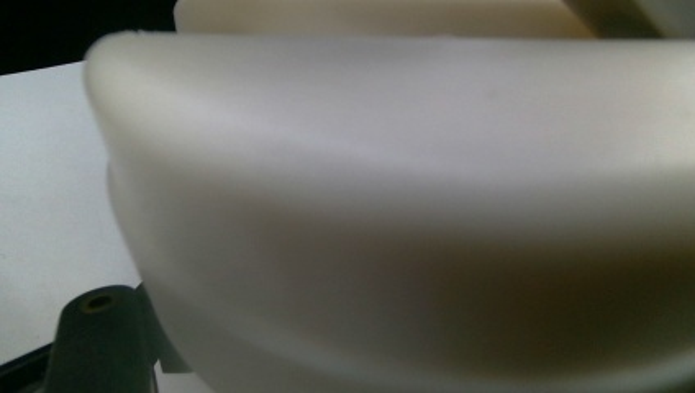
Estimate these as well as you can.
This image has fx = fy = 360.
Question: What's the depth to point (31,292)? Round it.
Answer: 14 cm, roughly.

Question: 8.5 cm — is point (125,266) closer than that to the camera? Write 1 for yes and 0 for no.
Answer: 0

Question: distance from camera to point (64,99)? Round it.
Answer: About 28 cm from the camera.

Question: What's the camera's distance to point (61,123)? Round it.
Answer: 25 cm, roughly.

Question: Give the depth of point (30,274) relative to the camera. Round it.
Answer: I'd say 15 cm.

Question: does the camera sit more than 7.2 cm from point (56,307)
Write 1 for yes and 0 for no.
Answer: 1

